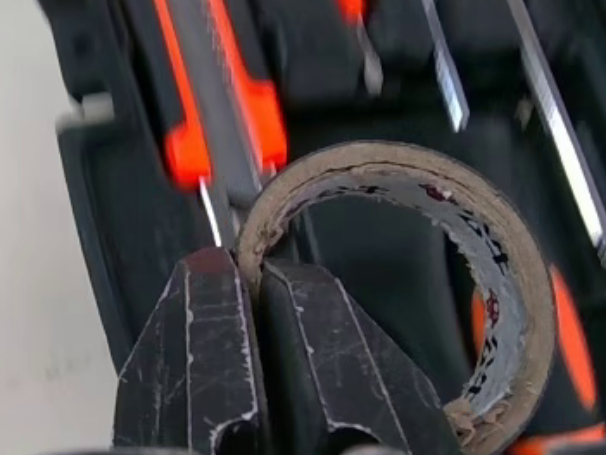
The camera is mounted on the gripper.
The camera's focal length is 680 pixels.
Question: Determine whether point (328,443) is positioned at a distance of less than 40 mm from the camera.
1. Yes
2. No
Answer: 2

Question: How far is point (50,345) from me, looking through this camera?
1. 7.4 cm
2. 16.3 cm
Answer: 2

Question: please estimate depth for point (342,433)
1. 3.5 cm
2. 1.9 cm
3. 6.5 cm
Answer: 3

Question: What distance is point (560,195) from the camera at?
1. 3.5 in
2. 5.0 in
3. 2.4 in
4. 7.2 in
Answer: 4

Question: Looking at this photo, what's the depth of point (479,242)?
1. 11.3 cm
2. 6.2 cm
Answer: 1

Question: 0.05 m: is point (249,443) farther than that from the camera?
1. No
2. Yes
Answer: 2

